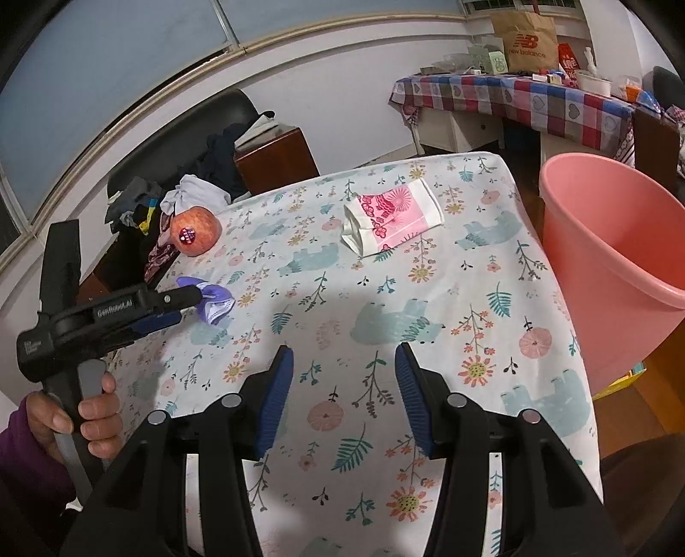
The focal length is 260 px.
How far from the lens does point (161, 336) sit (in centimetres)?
26.3

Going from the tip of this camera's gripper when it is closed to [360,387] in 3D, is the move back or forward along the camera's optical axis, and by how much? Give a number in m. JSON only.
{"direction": "forward", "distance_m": 0.025}

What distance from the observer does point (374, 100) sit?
124.5 cm

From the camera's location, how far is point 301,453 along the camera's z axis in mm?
132

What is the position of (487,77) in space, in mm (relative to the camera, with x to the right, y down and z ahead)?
(601, -856, 722)

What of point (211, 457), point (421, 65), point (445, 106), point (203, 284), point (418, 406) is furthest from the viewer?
point (421, 65)

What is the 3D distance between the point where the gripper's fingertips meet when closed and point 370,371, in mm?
41

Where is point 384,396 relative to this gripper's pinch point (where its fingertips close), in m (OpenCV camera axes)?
(0.023, 0.031, 0.016)

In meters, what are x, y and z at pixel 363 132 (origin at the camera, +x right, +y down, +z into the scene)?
(0.114, -0.868, 1.347)

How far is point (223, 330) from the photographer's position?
235 millimetres

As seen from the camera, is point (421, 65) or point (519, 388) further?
point (421, 65)

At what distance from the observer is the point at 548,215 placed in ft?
0.542

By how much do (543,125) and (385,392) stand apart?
1064 mm

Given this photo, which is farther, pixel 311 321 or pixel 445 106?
pixel 445 106

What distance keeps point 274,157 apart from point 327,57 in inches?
38.66

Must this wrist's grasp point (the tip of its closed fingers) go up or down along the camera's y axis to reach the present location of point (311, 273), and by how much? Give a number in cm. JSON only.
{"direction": "up", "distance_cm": 4.6}

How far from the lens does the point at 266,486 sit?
0.120m

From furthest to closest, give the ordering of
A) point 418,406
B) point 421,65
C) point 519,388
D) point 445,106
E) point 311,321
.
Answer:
point 421,65
point 445,106
point 311,321
point 519,388
point 418,406

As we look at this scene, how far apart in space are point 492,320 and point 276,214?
31.4 centimetres

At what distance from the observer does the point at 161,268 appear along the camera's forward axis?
69.2 centimetres

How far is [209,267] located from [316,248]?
171 millimetres

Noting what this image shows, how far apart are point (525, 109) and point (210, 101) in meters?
1.292

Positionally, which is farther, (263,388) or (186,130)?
(186,130)

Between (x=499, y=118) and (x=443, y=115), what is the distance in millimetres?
421

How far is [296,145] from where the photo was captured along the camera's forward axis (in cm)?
56.6

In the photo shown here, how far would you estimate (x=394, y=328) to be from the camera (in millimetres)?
178

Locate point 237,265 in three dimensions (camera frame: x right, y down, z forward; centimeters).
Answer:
(-13.1, -2.2, 30.8)
